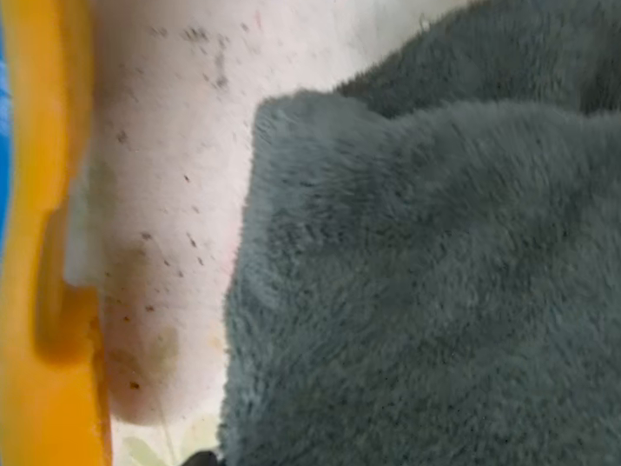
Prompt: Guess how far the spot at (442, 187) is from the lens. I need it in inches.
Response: approximately 4.1 inches

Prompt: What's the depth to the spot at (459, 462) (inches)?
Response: approximately 3.5 inches

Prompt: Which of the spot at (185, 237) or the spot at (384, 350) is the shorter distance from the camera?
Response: the spot at (384, 350)

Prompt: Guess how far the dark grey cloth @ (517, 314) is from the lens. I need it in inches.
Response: approximately 3.6 inches

